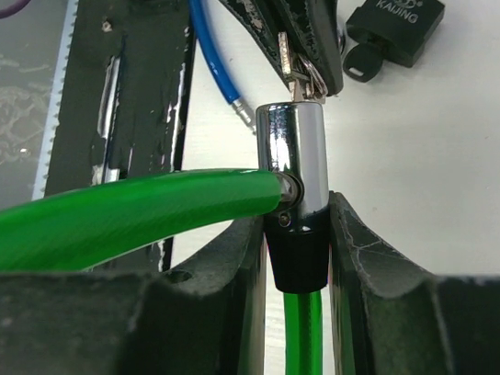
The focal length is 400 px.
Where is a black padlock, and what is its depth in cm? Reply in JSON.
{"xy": [391, 25], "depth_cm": 27.5}
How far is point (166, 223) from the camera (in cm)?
6.7
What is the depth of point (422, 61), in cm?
29.4
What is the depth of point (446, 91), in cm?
28.6
